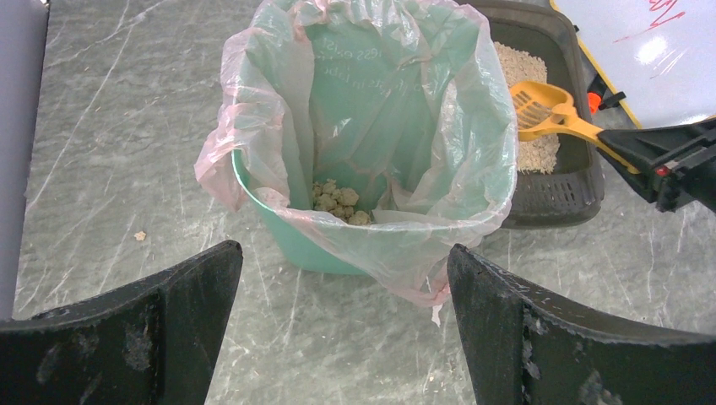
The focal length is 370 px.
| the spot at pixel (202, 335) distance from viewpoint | 11.2 cm. |
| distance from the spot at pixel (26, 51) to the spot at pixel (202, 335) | 66.8 cm. |
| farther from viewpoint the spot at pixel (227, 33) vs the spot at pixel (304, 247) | The spot at pixel (227, 33). |
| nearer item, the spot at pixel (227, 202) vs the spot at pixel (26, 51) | The spot at pixel (227, 202). |
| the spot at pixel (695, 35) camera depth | 55.6 cm. |
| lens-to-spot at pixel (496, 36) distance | 62.4 cm. |
